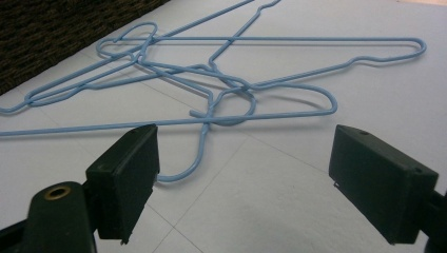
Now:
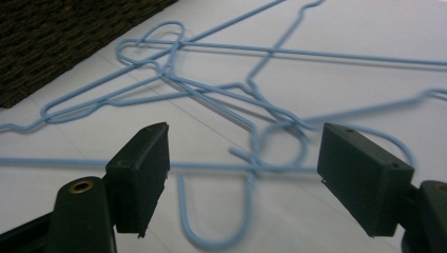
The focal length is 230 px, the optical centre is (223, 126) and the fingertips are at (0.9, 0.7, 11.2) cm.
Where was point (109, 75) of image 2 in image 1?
[88, 66]
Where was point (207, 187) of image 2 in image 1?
[167, 140]
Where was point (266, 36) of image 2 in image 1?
[228, 29]
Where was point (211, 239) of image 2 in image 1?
[168, 176]
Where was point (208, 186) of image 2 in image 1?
[168, 140]
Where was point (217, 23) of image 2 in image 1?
[188, 23]
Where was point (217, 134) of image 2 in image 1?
[180, 102]
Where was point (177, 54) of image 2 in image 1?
[151, 47]
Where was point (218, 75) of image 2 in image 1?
[185, 60]
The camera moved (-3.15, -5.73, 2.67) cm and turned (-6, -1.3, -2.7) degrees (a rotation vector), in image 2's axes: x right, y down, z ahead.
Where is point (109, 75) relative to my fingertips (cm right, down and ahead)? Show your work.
In image 1: (88, 66)
Lens distortion: small
Without the rotation = (88, 66) rotated by (6, 1.3, 2.7) degrees = (94, 34)
Disparity in y = 34 - 75 = -41 px
Pixels from centre = 34 - 126 = -92 px
Depth = (focal length × move down - pixels from centre × move ahead) / disparity = (230 × (-5.73) - (-92) × 2.67) / (-41) = (-1317.9 - (-245.64)) / (-41) = -1072.26 / (-41) = 26.2 cm
Right of the camera = (x - centre x) × depth / focal length = (109 - 223) × 26.2 / 230 = -13.0 cm
Down from the camera = (y - centre y) × depth / focal length = (75 - 126) × 26.2 / 230 = -5.8 cm
From the fingertips = (right, down, depth) - fingertips = (-13.0, -5.8, 26.2) - (0.9, 0.7, 11.2) = (-13.9, -6.5, 15.0) cm
Would the fingertips close on that exact spot? no
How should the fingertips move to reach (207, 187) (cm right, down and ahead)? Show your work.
In image 1: (167, 140)
Lens distortion: small
Without the rotation = (167, 140) rotated by (6, 1.3, 2.7) degrees = (172, 113)
Disparity in y = 113 - 187 = -74 px
Pixels from centre = 113 - 126 = -13 px
Depth = (focal length × move down - pixels from centre × move ahead) / disparity = (230 × (-5.73) - (-13) × 2.67) / (-74) = (-1317.9 - (-34.71)) / (-74) = -1283.19 / (-74) = 17.3 cm
Right of the camera = (x - centre x) × depth / focal length = (207 - 223) × 17.3 / 230 = -1.2 cm
Down from the camera = (y - centre y) × depth / focal length = (187 - 126) × 17.3 / 230 = 4.6 cm
From the fingertips = (right, down, depth) - fingertips = (-1.2, 4.6, 17.3) - (0.9, 0.7, 11.2) = (-2.1, 3.9, 6.1) cm
Would the fingertips close on that exact spot? no
